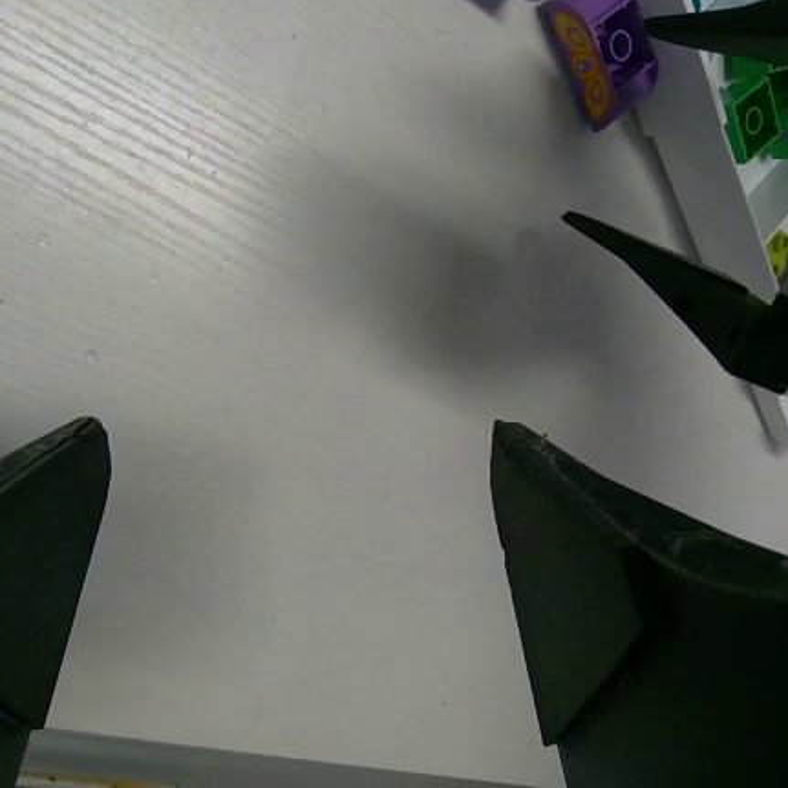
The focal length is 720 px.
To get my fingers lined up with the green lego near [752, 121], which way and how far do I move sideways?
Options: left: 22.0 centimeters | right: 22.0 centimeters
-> right: 22.0 centimeters
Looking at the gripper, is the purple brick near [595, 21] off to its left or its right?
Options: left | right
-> right
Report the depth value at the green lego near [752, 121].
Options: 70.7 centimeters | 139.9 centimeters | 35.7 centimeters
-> 35.7 centimeters
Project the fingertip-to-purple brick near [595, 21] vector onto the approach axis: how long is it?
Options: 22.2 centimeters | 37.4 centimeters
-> 22.2 centimeters
